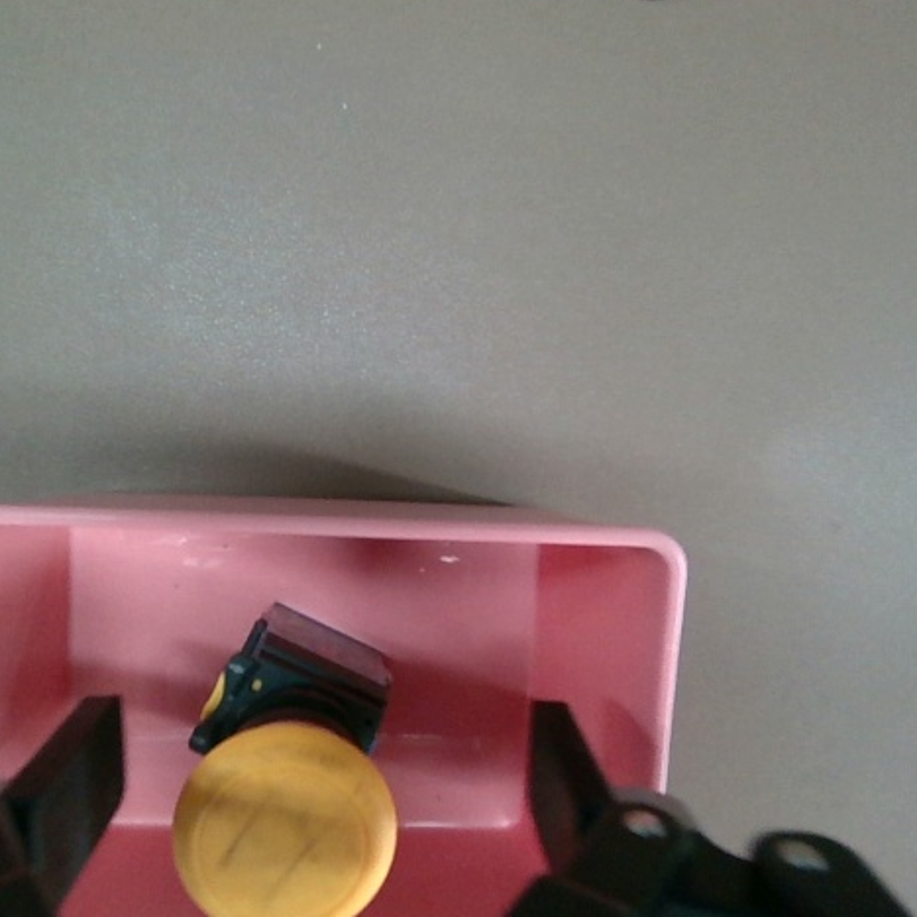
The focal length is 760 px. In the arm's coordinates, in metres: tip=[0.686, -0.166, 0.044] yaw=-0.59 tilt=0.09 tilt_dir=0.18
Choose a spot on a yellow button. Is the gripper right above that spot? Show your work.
Yellow button: pixel (285, 817)
Where the gripper would land: (333, 725)
Error right in the picture ≈ -0.009 m
Error up in the picture ≈ -0.001 m
Picture right, in the arm's axes = (cos(yaw), sin(yaw)) = (cos(-0.59), sin(-0.59)) = (0.831, -0.556)
Picture up, in the arm's axes = (-sin(yaw), cos(yaw)) = (0.556, 0.831)
Move = error right · picture right + error up · picture up = -0.009 · (0.831, -0.556) + (-0.001) · (0.556, 0.831) = (-0.008, 0.004) m
Target = tip + move = (0.686, -0.166) + (-0.008, 0.004) = (0.678, -0.162) m
Distance to move = √((-0.008)² + 0.004²) = 0.009 m
Lined up (within 0.02 m)? 0.009 < 0.02, so yes
